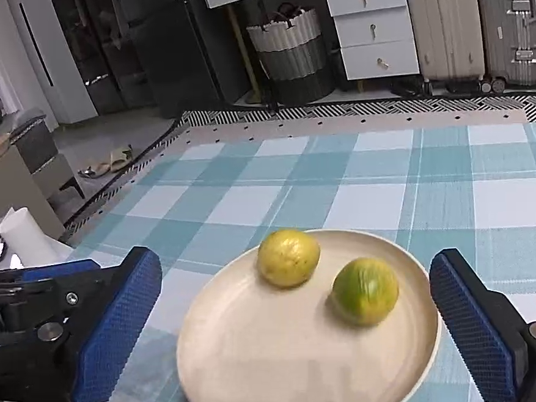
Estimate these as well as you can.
I'm wondering whether the yellow fruit at pixel (290, 252) is less wide than 2 cm.
Answer:
no
Need depth of the plate at pixel (272, 368) from the camera. Give it in cm. Reply in plain English.
Answer:
The estimated depth of the plate at pixel (272, 368) from the camera is 24.5 cm.
Can you tell how far the yellow fruit at pixel (290, 252) is from the camera? Give it in cm. Reply in plain English.
Answer:
Seen from the camera, the yellow fruit at pixel (290, 252) lies at a depth of 28.8 cm.
